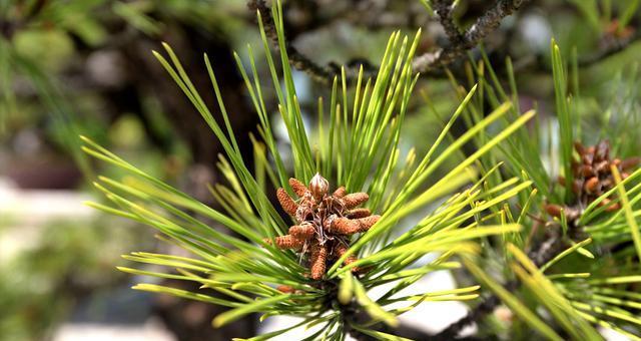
What depth does the camera see the pine pollen cone at 323,223 at? Give it in inches.
9.3 in
closest to cam between the surface at 590,184 and the surface at 172,234?
the surface at 172,234
For this photo, is the surface at 391,272 or the surface at 558,197 closer to the camera?
the surface at 391,272
